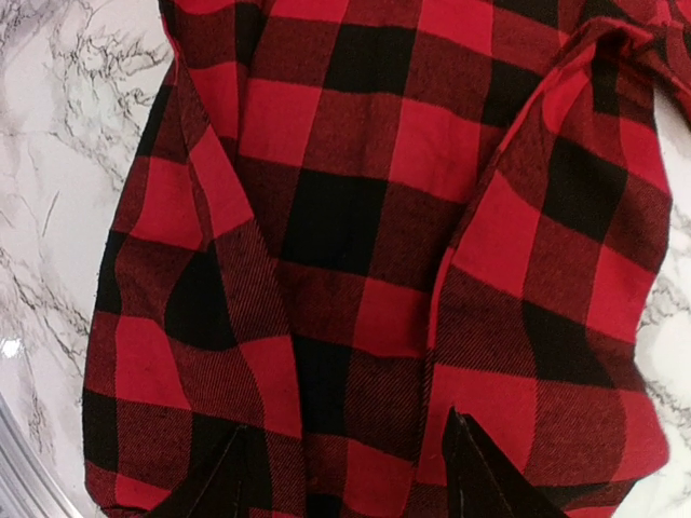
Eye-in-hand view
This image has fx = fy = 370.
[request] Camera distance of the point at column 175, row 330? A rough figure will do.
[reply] 13 cm
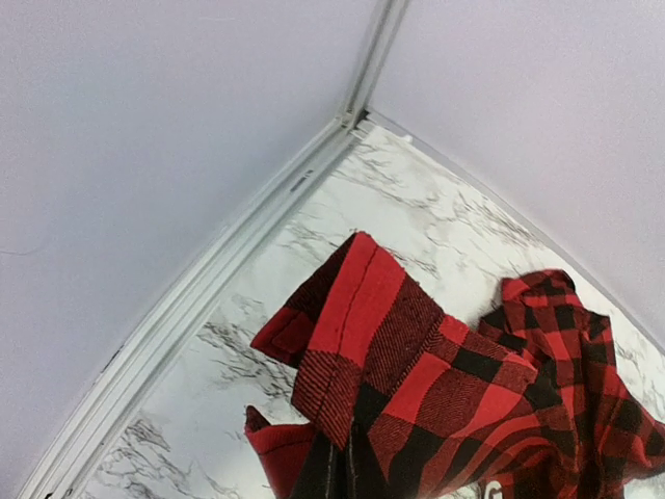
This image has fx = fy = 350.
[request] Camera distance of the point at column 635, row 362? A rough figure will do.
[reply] 42 cm
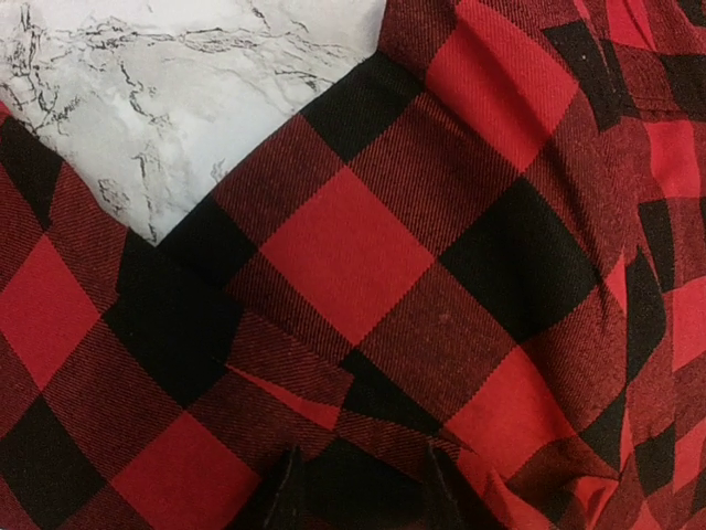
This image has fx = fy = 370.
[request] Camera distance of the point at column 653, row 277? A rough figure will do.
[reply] 10 cm
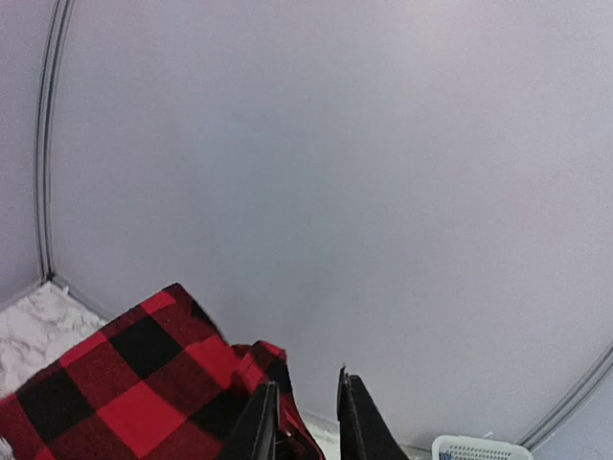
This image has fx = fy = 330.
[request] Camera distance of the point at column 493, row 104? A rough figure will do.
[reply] 35 cm
